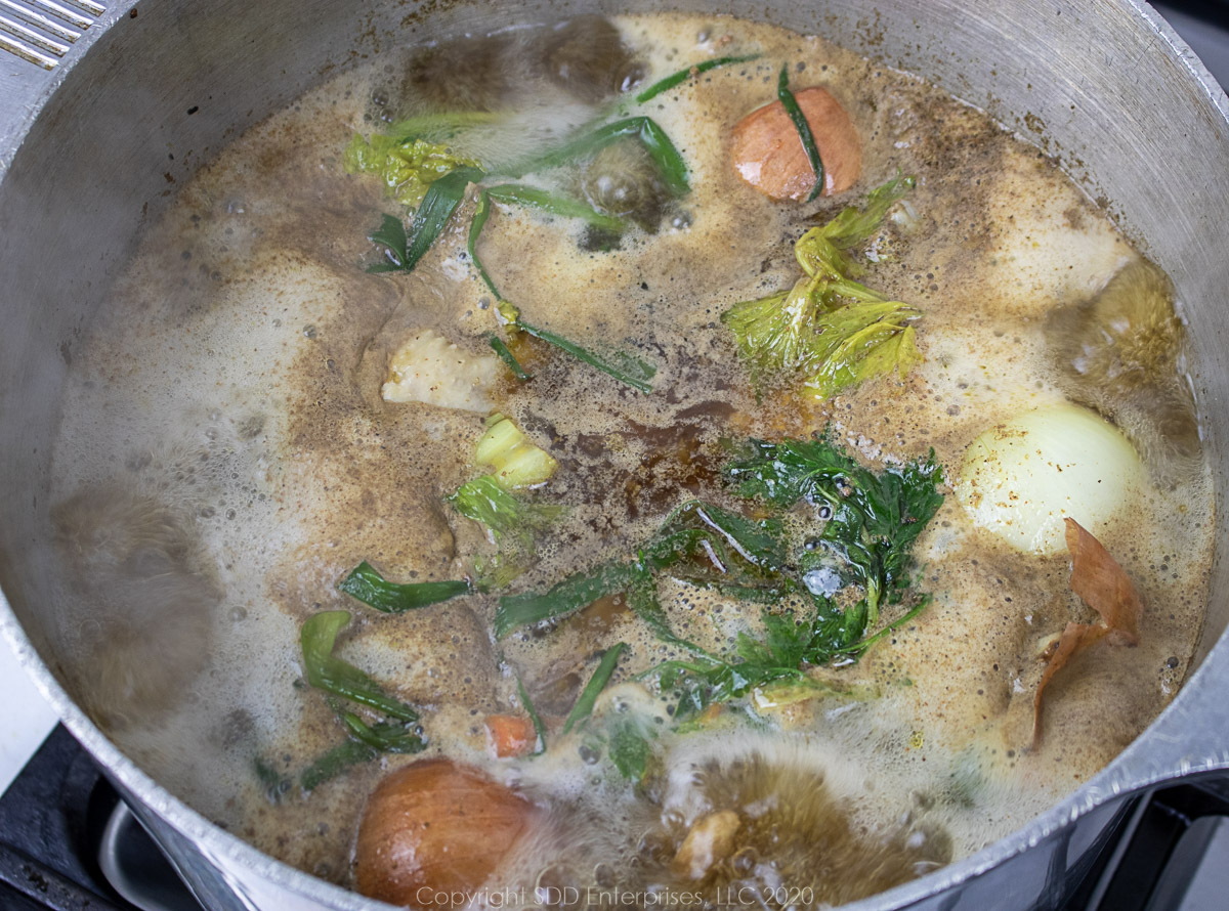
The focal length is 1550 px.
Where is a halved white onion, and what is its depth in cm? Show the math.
Position in the image: (1047, 475)
Opposite edges: (957, 494), (1138, 456)
Span in pixels = √((1138 - 957)² + (494 - 456)²) = 185 px
True span ≈ 6.7 cm
Depth = focal length · true span / span in pixels = 1550 · 6.7 / 185 = 56.1 cm
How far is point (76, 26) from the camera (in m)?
0.537
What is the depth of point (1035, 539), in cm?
55.5
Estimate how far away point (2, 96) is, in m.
0.520
